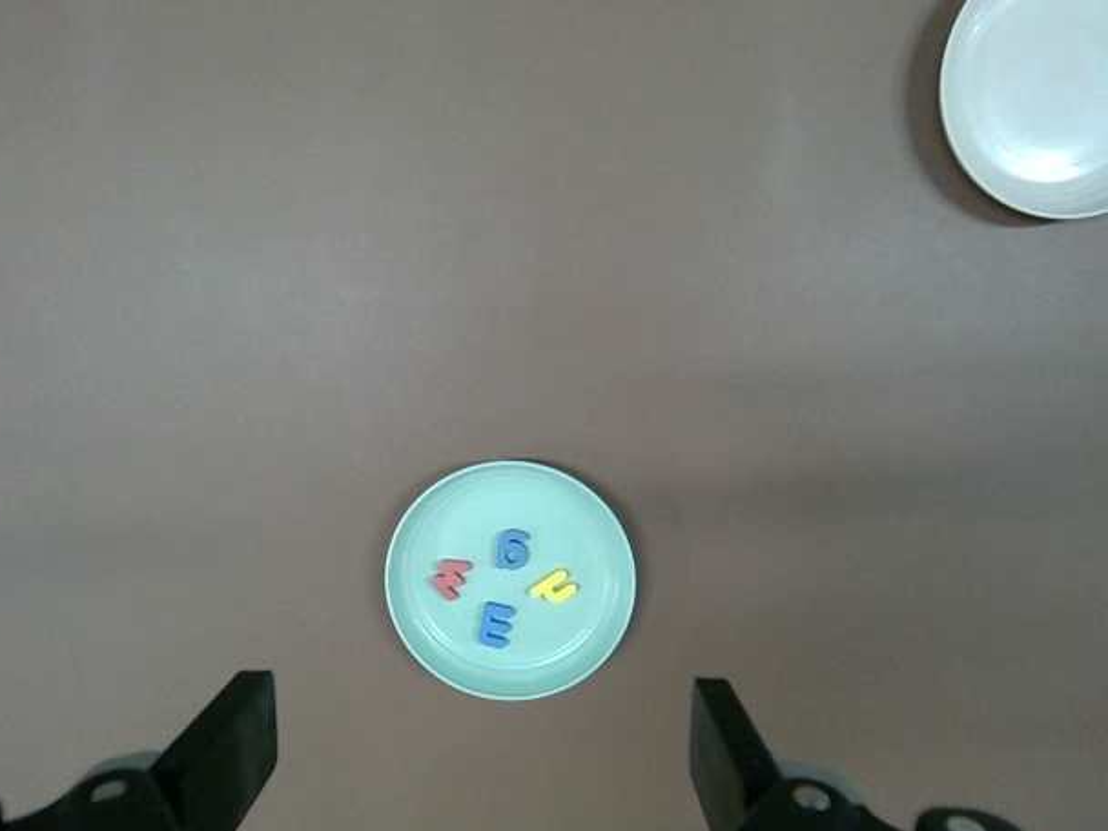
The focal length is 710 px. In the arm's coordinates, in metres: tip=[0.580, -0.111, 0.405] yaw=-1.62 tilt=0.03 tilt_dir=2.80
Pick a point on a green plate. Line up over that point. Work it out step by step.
Green plate: pixel (509, 580)
Spot straight below the gripper: (522, 466)
Offset right in the picture ≈ -0.013 m
Offset up in the picture ≈ -0.099 m
Picture right, in the arm's axes = (cos(yaw), sin(yaw)) = (cos(-1.62), sin(-1.62)) = (-0.049, -0.999)
Picture up, in the arm's axes = (-sin(yaw), cos(yaw)) = (0.999, -0.049)
Move = offset right * picture right + offset up * picture up = -0.013 * (-0.049, -0.999) + (-0.099) * (0.999, -0.049) = (-0.098, 0.018) m
Goal = tip + move = (0.580, -0.111) + (-0.098, 0.018) = (0.482, -0.093) m
Distance to move = sqrt((-0.098)^2 + 0.018^2) = 0.100 m
Already lined up (within 0.02 m)? 0.100 >= 0.02, so no
